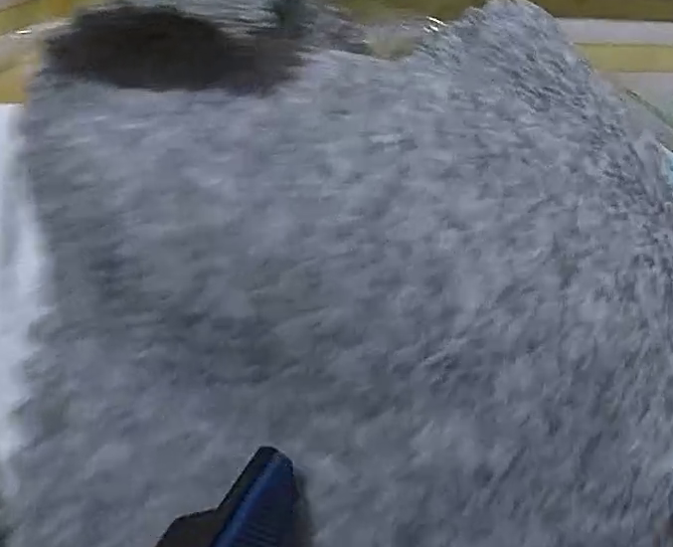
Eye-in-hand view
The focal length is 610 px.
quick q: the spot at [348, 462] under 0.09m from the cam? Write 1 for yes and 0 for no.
0
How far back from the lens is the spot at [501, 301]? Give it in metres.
About 0.129m.
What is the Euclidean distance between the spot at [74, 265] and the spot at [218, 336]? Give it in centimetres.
About 4.0cm.
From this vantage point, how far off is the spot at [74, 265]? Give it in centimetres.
About 13.3cm.
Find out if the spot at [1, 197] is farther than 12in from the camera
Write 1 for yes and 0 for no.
0
